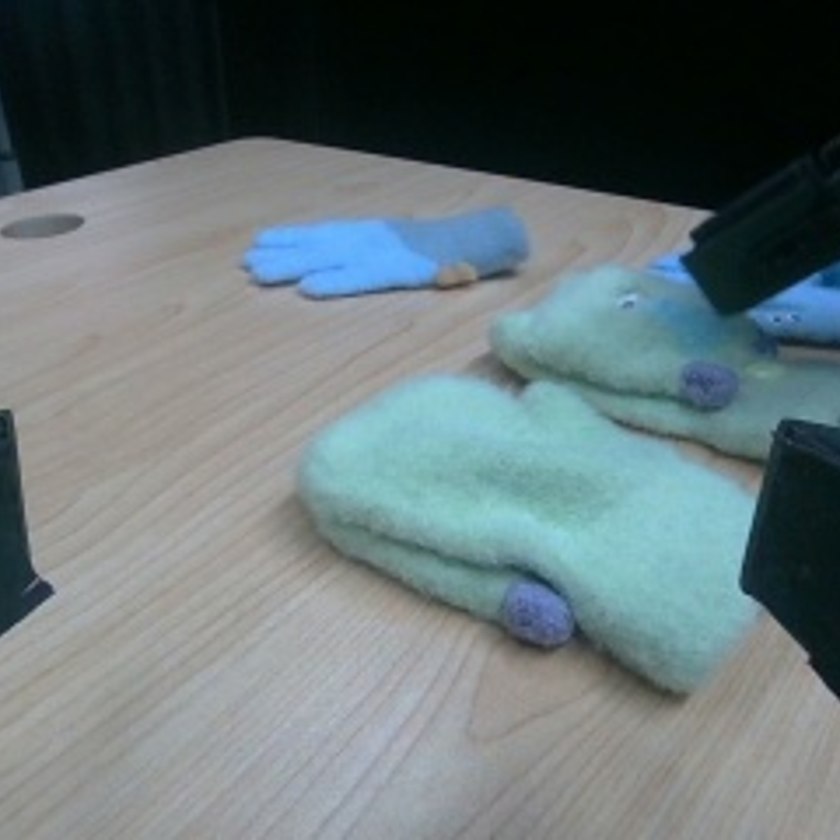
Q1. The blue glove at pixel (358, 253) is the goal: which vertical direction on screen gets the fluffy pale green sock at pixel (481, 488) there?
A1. up

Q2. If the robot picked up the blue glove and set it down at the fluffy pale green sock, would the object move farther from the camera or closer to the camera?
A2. closer

